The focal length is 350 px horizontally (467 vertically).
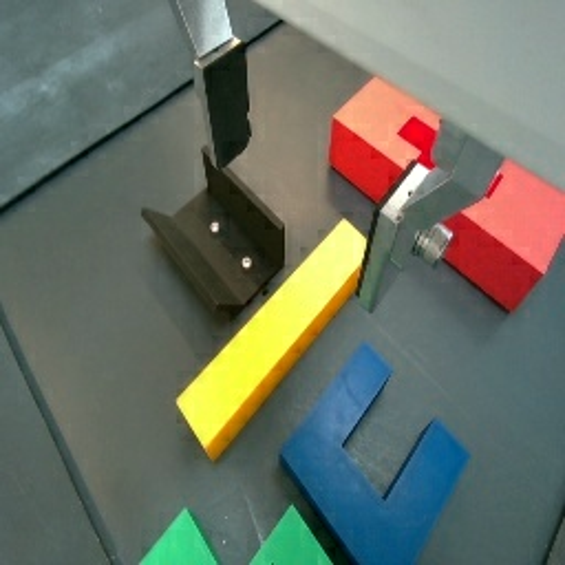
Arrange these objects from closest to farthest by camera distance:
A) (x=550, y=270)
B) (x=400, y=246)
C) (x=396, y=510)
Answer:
(x=400, y=246)
(x=396, y=510)
(x=550, y=270)

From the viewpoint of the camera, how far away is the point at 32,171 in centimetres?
40.1

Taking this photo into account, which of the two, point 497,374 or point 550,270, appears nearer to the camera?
point 497,374

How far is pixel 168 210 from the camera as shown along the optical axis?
39.5 centimetres

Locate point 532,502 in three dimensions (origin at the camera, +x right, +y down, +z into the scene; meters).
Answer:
(0.200, 0.129, 0.266)

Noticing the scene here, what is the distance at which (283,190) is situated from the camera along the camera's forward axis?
407 mm

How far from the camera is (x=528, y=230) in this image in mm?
309

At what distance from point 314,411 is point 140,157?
1.065 ft

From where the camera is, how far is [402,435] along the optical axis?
287 mm

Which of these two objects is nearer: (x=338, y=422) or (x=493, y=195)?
(x=338, y=422)

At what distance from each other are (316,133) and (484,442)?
0.320 metres

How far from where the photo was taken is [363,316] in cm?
33.4

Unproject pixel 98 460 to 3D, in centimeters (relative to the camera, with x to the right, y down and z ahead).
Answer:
(-14.6, 11.0, 28.0)

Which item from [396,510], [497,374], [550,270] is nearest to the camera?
[396,510]

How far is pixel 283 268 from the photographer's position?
14.19 inches

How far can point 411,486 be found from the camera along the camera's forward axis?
0.243 metres

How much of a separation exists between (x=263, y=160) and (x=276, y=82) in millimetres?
124

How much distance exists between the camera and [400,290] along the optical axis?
348mm

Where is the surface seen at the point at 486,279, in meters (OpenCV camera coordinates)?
(0.204, -0.002, 0.332)

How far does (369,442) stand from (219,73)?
238 millimetres

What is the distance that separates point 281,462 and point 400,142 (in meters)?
0.267

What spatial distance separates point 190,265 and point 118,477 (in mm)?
145

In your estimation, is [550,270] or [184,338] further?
[550,270]
